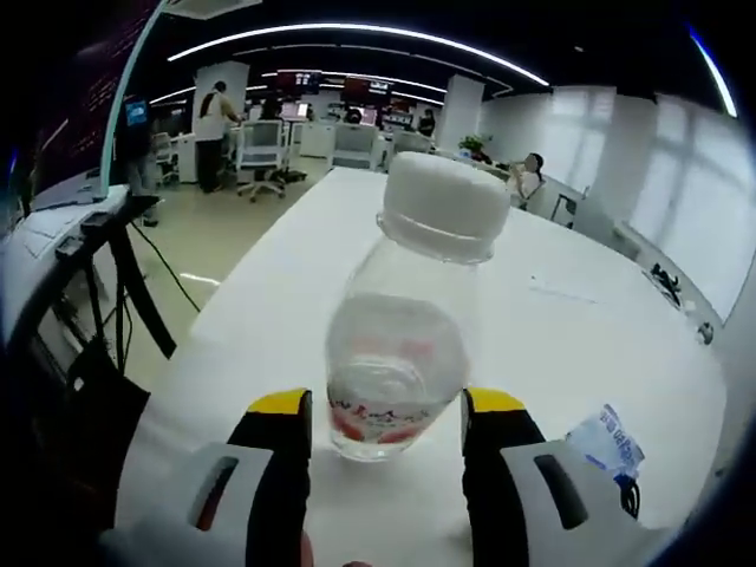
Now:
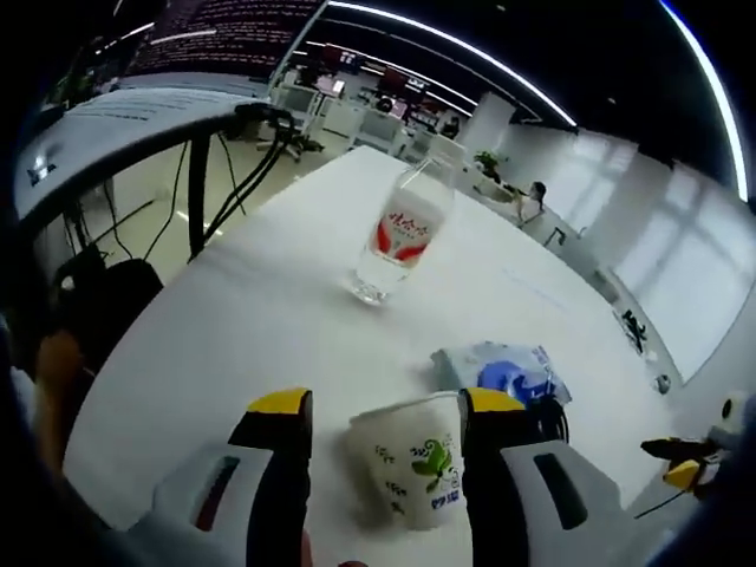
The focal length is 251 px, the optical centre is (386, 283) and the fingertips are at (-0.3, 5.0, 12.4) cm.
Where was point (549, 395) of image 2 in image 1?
[627, 475]
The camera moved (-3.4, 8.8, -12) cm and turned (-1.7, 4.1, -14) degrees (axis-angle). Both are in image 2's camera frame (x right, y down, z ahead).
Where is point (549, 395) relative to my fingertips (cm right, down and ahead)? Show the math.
Match in image 1: (627, 475)
Lens distortion: too large to triangulate
Estimated depth ≈ 21.2 cm
Right of the camera ≈ 17.9 cm
Down from the camera ≈ 12.2 cm
From the fingertips = (right, down, depth) − fingertips = (17.9, 12.2, 21.2) − (-0.3, 5.0, 12.4) = (18.2, 7.2, 8.8) cm
Between the fingers? no
